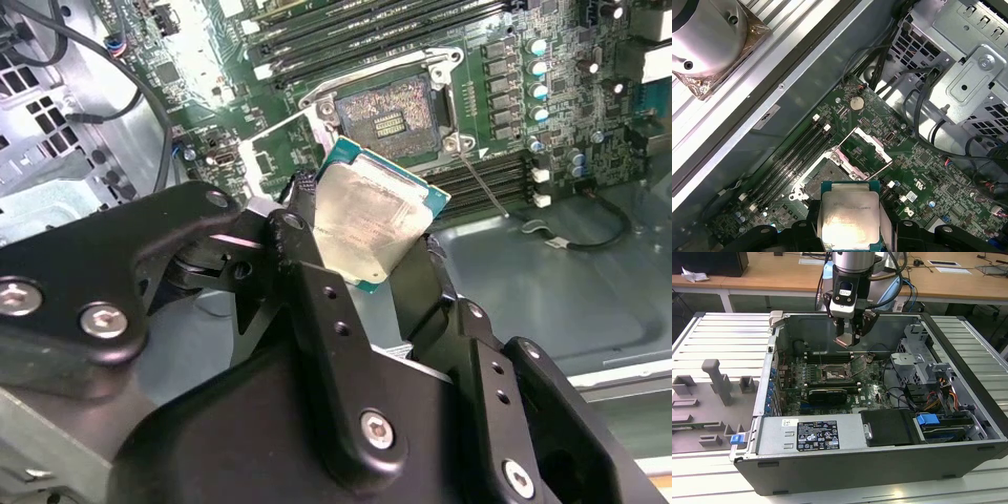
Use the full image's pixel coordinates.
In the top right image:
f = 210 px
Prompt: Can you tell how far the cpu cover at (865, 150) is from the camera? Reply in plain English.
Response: Depth: 296 millimetres.

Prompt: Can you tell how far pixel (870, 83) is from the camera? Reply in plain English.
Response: Depth: 312 millimetres.

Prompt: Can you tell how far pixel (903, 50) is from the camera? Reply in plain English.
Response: Depth: 281 millimetres.

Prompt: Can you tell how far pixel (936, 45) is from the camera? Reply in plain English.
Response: Depth: 226 millimetres.

